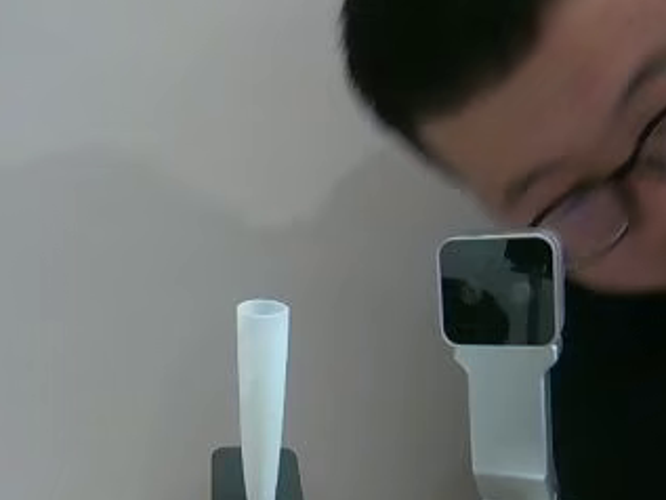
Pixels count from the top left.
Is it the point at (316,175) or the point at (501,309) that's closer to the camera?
point at (501,309)
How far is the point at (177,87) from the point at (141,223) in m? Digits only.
0.122
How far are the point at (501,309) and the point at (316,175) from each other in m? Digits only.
0.426
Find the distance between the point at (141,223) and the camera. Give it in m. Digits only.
0.707
